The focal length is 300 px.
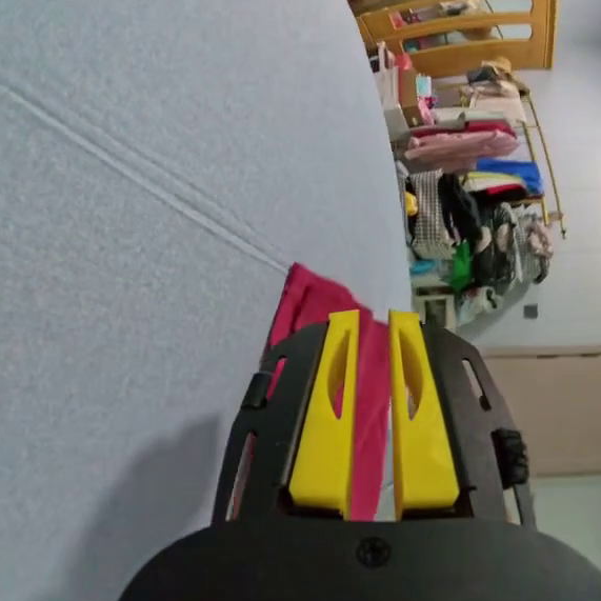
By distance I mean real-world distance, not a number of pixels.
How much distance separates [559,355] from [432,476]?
7.267 ft

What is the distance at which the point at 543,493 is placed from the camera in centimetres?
130.9

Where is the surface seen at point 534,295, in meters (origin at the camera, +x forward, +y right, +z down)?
(1.633, 1.605, -0.059)

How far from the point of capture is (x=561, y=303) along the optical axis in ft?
4.956

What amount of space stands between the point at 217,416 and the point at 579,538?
2.750 m

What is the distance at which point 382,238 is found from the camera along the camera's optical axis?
472 millimetres

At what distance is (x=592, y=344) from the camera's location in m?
1.344

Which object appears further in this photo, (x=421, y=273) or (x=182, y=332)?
(x=421, y=273)

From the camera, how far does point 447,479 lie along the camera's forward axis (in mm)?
56

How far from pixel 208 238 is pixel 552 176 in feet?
8.236

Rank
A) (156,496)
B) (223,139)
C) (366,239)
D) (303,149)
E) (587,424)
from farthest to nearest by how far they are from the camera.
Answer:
(587,424)
(366,239)
(303,149)
(223,139)
(156,496)

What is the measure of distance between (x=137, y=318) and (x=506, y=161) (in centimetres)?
221.0

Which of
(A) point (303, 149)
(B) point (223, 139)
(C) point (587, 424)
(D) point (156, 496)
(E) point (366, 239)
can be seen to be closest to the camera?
(D) point (156, 496)

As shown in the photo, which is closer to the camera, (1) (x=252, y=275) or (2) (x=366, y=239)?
(1) (x=252, y=275)

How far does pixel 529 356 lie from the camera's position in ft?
5.171

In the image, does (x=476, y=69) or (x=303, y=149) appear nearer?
(x=303, y=149)

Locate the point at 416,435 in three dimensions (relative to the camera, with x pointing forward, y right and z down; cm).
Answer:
(6.8, 2.9, 3.5)

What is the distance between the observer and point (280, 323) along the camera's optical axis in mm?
239

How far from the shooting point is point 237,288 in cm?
20.6

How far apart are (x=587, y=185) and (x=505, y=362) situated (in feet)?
5.126

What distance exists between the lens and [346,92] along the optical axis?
1.229 feet

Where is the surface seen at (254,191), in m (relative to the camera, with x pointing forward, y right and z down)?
(0.221, -0.038, -0.083)

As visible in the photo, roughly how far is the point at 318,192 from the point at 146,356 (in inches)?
9.22
